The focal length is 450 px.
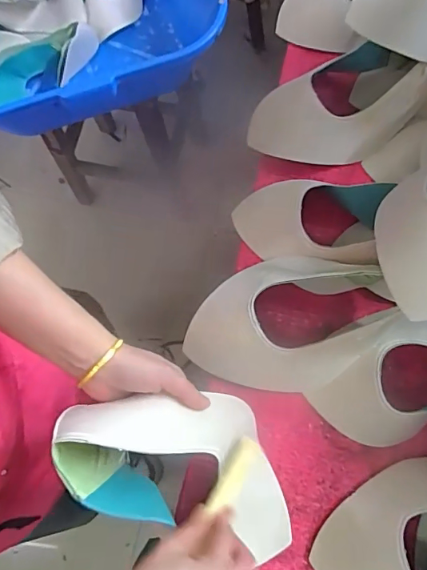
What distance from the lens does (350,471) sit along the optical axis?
17.72 inches

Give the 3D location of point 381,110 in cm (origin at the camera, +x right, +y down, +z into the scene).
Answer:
(19.1, -19.6, 49.9)

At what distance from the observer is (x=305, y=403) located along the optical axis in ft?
1.552

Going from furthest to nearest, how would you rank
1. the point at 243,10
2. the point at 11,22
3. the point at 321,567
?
the point at 243,10, the point at 11,22, the point at 321,567

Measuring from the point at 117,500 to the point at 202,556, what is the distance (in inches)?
3.63

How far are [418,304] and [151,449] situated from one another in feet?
0.817

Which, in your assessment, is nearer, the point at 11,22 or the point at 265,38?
the point at 11,22

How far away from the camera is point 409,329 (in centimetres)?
43.8

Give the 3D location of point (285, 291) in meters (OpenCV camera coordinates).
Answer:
(0.084, 0.008, 0.505)

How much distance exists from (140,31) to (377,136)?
2.108 ft

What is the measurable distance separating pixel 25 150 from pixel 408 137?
4.378 ft

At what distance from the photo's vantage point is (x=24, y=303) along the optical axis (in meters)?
0.369

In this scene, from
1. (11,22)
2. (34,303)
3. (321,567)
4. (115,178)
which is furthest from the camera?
(115,178)

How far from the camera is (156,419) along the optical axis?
1.294ft

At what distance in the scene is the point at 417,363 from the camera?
0.474m

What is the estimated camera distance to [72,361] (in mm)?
389

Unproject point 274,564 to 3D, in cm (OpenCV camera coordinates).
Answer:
(6.2, 27.6, 43.1)

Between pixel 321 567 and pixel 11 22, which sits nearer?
pixel 321 567

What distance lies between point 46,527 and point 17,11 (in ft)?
3.250

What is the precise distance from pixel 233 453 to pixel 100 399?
0.434 ft

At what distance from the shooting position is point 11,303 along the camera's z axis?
367mm

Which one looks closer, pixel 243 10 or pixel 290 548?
pixel 290 548

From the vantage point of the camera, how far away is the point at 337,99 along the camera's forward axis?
23.20 inches
